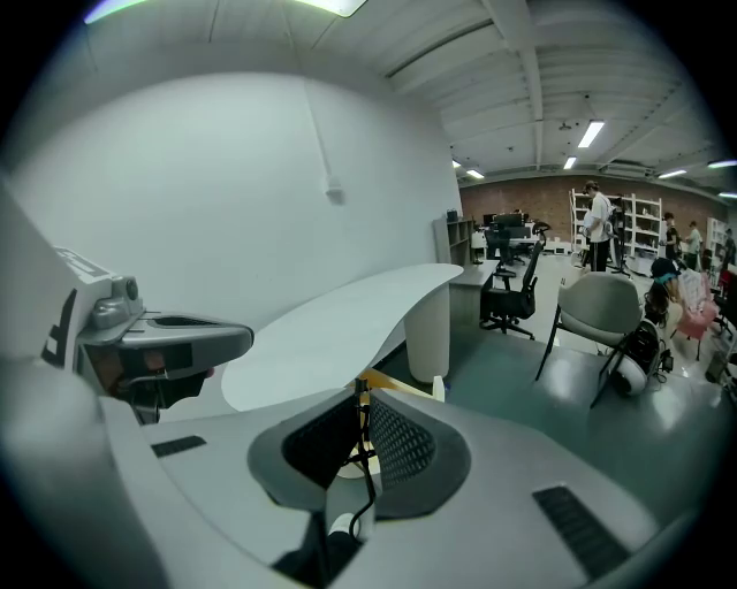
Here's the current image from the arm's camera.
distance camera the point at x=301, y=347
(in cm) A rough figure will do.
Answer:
50 cm.
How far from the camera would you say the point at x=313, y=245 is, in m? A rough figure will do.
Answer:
0.88 m.
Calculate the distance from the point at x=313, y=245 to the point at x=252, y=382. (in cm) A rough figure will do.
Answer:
72 cm.
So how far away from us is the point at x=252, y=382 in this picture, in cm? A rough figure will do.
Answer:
38 cm.
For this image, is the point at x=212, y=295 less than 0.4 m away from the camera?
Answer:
No.
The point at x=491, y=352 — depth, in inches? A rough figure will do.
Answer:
47 in.
